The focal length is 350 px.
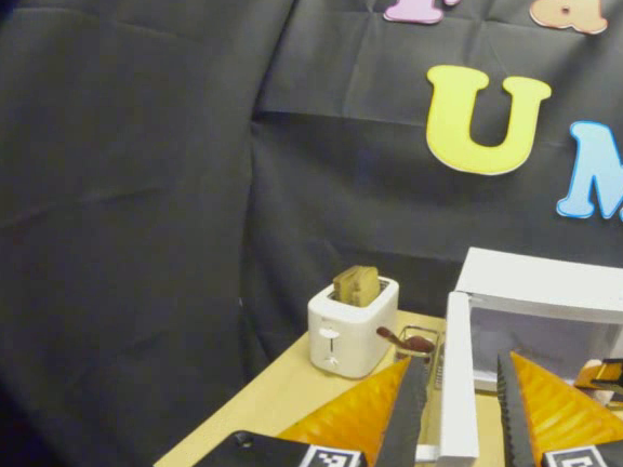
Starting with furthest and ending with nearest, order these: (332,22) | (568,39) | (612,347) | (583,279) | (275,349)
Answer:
(275,349)
(332,22)
(568,39)
(583,279)
(612,347)

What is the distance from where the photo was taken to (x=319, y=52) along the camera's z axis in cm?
91.7

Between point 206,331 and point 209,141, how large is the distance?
0.58 meters

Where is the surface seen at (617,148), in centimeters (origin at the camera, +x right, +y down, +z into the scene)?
(83.2, -27.9, 65.7)

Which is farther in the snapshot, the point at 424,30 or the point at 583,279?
the point at 424,30

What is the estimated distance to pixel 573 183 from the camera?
0.73 metres

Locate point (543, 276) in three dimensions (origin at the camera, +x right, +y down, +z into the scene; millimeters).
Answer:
(428, 102, 540)

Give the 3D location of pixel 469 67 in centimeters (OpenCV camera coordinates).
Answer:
(39.0, -52.1, 76.8)

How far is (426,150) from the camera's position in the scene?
85.1cm

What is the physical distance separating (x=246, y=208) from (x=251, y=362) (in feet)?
1.87

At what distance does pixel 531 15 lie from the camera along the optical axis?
66.5 cm

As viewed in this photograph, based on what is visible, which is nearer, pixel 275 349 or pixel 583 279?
pixel 583 279

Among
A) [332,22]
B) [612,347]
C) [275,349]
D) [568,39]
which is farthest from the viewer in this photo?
[275,349]

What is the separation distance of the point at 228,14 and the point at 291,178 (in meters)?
0.58

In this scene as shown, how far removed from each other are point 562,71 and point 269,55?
2.894ft

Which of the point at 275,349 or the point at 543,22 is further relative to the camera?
the point at 275,349

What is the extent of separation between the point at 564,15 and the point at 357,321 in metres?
1.10

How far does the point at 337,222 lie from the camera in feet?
3.17

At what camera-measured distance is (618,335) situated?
376mm

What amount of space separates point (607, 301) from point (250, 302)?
99.4 cm

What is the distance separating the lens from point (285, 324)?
3.576 ft

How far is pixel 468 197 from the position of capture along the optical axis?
0.84 metres

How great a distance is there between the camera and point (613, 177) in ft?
2.22
